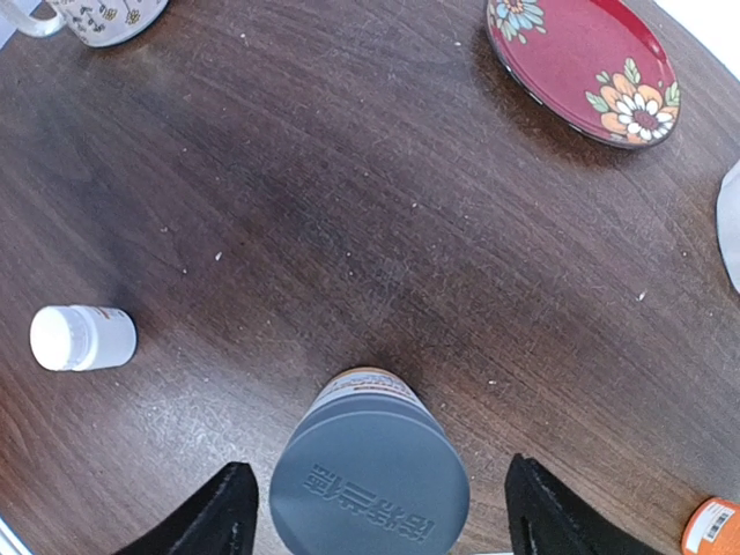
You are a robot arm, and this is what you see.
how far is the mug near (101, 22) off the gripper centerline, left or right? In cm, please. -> 19 centimetres left or so.
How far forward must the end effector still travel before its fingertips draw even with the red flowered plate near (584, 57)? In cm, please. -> Close to 20 centimetres.
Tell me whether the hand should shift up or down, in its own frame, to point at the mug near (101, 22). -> Go up.
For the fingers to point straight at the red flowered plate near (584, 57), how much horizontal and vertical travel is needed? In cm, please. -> Jog 15 centimetres right and 14 centimetres up.
